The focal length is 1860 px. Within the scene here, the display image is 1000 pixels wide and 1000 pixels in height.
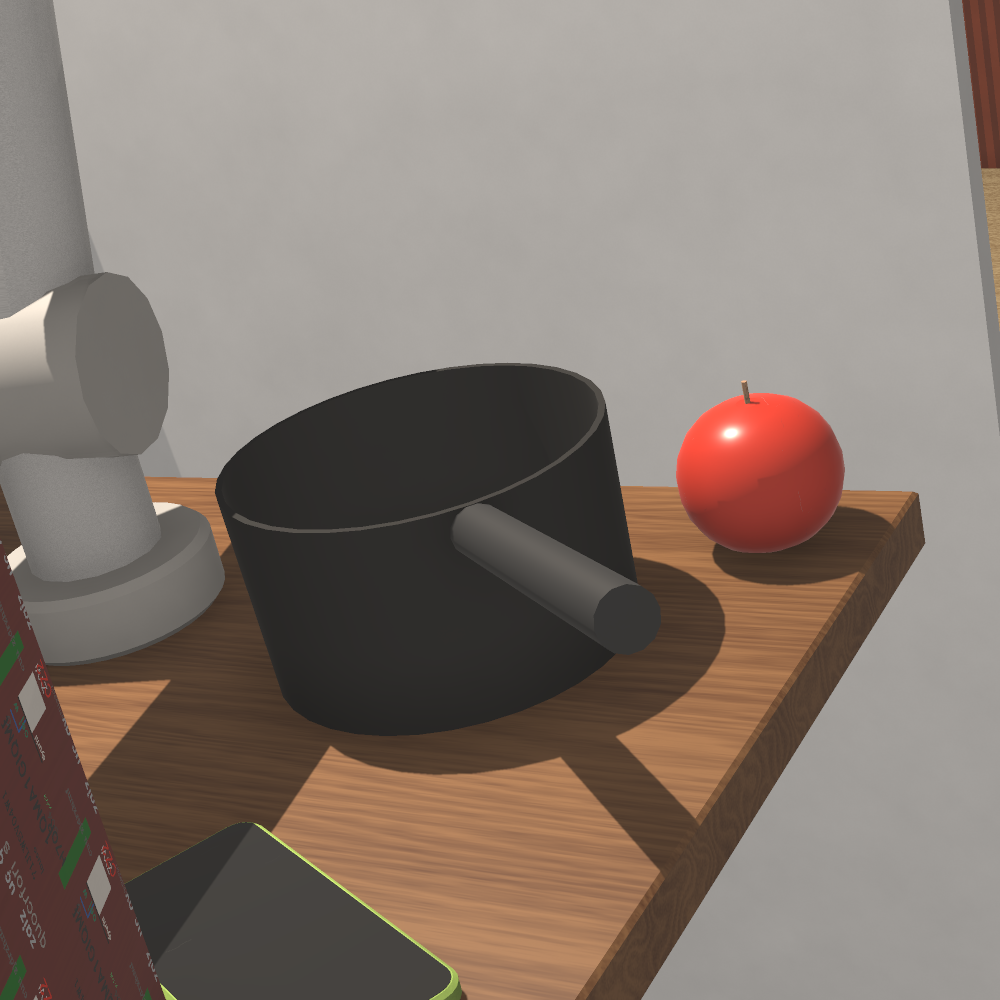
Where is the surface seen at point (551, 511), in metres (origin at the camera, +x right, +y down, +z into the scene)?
(0.020, 0.005, 0.738)

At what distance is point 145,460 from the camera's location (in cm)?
124.2

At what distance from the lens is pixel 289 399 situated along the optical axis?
3.796ft

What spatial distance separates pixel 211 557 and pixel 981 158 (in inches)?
107.07

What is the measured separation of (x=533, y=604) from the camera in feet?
2.442

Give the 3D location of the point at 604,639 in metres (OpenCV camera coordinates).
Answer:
(0.031, 0.042, 0.562)

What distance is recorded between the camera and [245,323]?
1.146m

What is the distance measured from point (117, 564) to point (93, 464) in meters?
0.052

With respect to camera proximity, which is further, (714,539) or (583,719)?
(714,539)

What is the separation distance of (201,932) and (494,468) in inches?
11.88

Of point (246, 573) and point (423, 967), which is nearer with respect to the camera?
point (423, 967)

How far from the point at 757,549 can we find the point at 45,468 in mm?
330

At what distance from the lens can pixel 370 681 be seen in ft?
2.466

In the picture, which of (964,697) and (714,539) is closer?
(714,539)

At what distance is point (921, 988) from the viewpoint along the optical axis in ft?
3.716

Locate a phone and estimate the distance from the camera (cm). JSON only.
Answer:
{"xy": [273, 929], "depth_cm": 64.3}

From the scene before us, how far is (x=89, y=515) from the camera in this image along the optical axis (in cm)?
87.9

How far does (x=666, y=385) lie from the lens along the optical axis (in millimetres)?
1022
